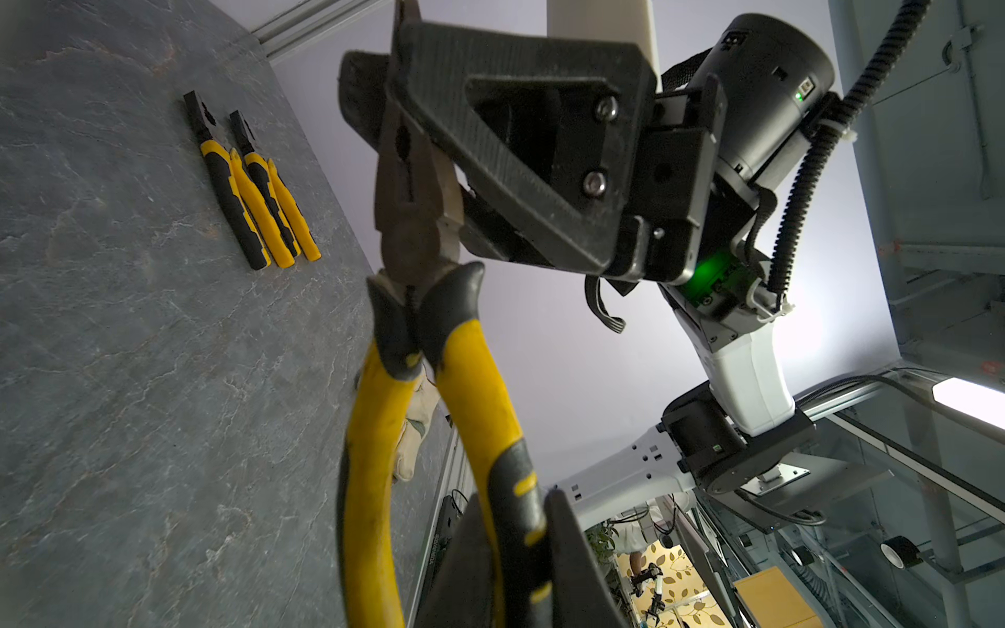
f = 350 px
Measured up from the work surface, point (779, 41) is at 0.374 m.
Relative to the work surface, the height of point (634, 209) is 0.283 m.
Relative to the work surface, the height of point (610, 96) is 0.283 m.
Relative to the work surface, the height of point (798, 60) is 0.380 m.
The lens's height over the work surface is 0.246 m.
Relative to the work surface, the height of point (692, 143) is 0.302 m.
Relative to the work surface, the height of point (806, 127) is 0.390 m.
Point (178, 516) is 0.000 m above the work surface.
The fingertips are 0.217 m off the work surface.
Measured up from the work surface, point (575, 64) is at 0.276 m.
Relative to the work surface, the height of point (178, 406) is 0.000 m.
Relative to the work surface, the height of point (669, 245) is 0.289 m.
